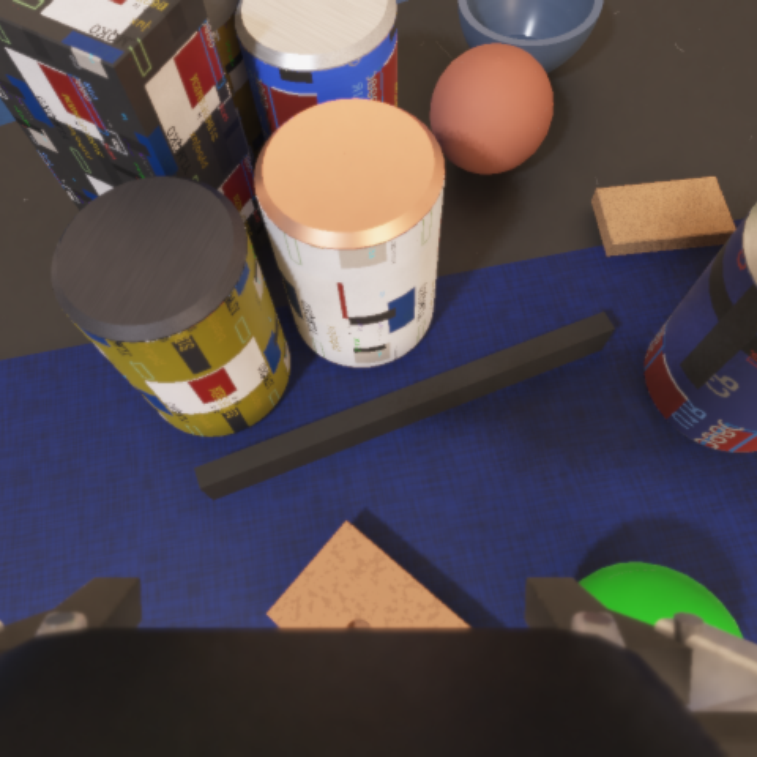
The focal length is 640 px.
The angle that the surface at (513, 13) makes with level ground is 54 degrees.
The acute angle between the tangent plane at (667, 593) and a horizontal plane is 36 degrees.
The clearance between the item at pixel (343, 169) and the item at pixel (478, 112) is 0.058m.
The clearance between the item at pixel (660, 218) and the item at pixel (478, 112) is 0.039m.
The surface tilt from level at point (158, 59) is 90 degrees.
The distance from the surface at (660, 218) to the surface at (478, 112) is 0.112m.
